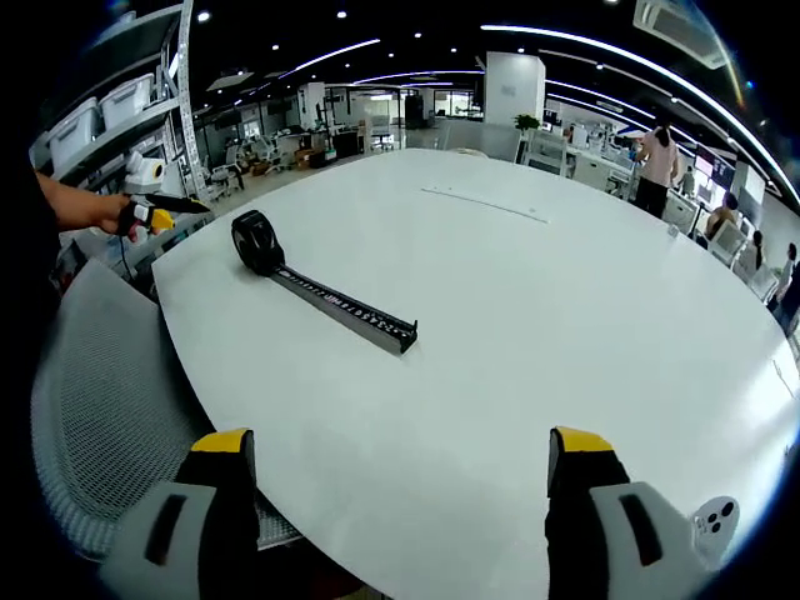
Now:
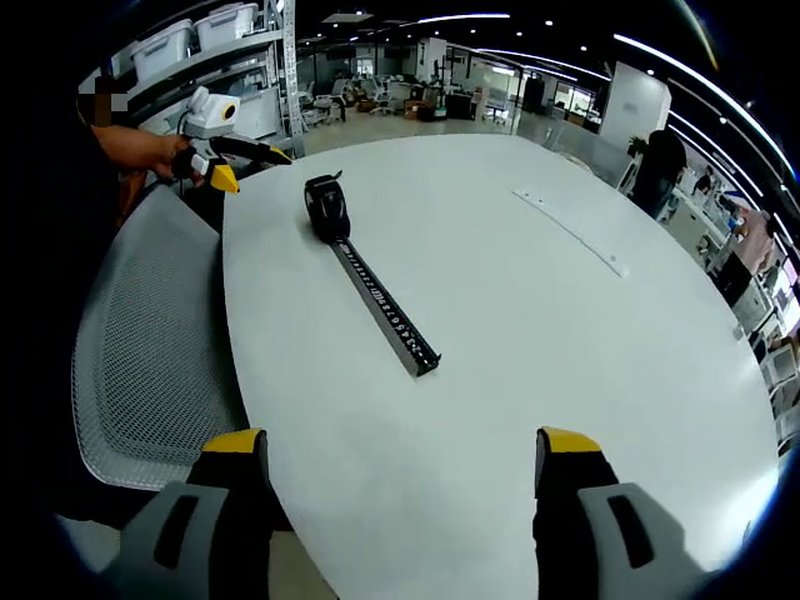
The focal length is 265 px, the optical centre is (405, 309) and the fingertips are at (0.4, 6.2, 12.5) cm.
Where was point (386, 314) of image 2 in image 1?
[348, 310]
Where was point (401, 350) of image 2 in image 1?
[375, 335]
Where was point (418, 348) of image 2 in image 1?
[390, 326]
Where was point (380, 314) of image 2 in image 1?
[341, 313]
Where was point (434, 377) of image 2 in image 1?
[417, 348]
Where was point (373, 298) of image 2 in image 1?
[328, 303]
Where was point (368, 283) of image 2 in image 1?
[318, 293]
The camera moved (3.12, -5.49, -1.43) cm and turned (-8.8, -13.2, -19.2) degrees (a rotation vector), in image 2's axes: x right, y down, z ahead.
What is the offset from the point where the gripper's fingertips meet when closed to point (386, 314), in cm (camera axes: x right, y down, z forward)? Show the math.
In image 1: (348, 310)
Lens distortion: small
With the camera's turn undone = (348, 310) rotated by (8.8, 13.2, 19.2) degrees = (418, 261)
Disparity in y = 261 - 314 = -53 px
Pixels from centre = 261 - 309 = -48 px
Depth = (focal length * move down - pixels from centre * move ahead) / disparity = (265 * (-5.49) - (-48) * (-1.43)) / (-53) = (-1454.85 - 68.64) / (-53) = -1523.49 / (-53) = 28.7 cm
Right of the camera = (x - centre x) * depth / focal length = (386 - 405) * 28.7 / 265 = -2.1 cm
Down from the camera = (y - centre y) * depth / focal length = (314 - 309) * 28.7 / 265 = 0.5 cm
From the fingertips = (right, down, depth) - fingertips = (-2.1, 0.5, 28.7) - (0.4, 6.2, 12.5) = (-2.5, -5.7, 16.2) cm
If I closed now, would that point be between the fingertips? no
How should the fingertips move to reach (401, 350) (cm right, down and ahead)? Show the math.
In image 1: (375, 335)
Lens distortion: small
With the camera's turn undone = (375, 335) rotated by (8.8, 13.2, 19.2) degrees = (435, 294)
Disparity in y = 294 - 350 = -56 px
Pixels from centre = 294 - 309 = -15 px
Depth = (focal length * move down - pixels from centre * move ahead) / disparity = (265 * (-5.49) - (-15) * (-1.43)) / (-56) = (-1454.85 - 21.45) / (-56) = -1476.3 / (-56) = 26.4 cm
Right of the camera = (x - centre x) * depth / focal length = (401 - 405) * 26.4 / 265 = -0.4 cm
Down from the camera = (y - centre y) * depth / focal length = (350 - 309) * 26.4 / 265 = 4.1 cm
From the fingertips = (right, down, depth) - fingertips = (-0.4, 4.1, 26.4) - (0.4, 6.2, 12.5) = (-0.8, -2.1, 13.9) cm
If I closed now, would that point be between the fingertips? no
